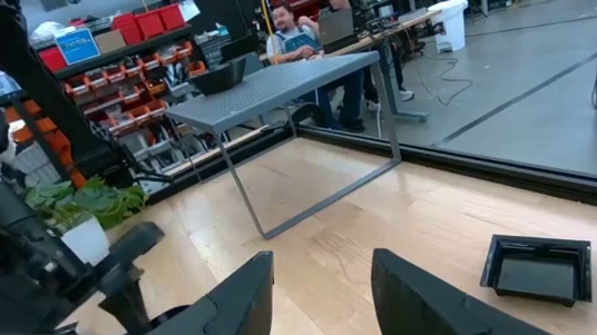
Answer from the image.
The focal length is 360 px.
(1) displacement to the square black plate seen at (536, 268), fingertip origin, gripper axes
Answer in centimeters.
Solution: 17.7 cm to the right, 8.4 cm down, 13.7 cm forward.
